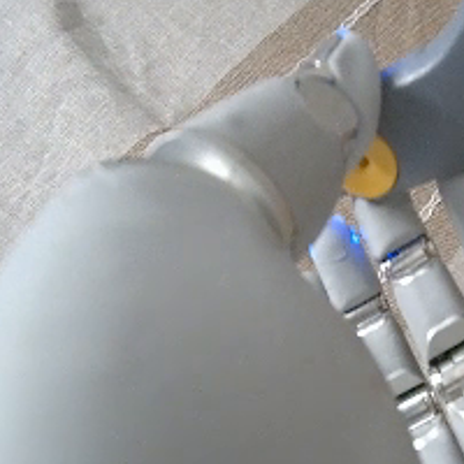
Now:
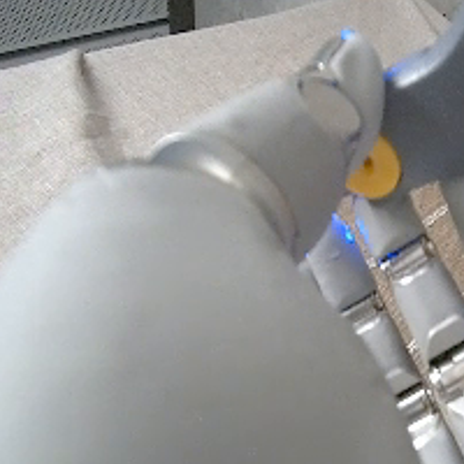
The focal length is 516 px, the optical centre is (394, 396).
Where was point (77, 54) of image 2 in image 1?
out of view
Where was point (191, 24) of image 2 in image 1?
out of view
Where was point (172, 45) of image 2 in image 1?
out of view
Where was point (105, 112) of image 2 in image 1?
out of view
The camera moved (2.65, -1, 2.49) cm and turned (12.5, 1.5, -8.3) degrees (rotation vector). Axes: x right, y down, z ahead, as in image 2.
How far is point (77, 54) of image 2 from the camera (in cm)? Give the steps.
Match in image 1: out of view, so can't triangulate
Depth by eye ≈ 62.6 cm
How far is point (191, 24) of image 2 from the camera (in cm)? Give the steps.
Match in image 1: out of view, so can't triangulate
Depth by eye ≈ 144.7 cm
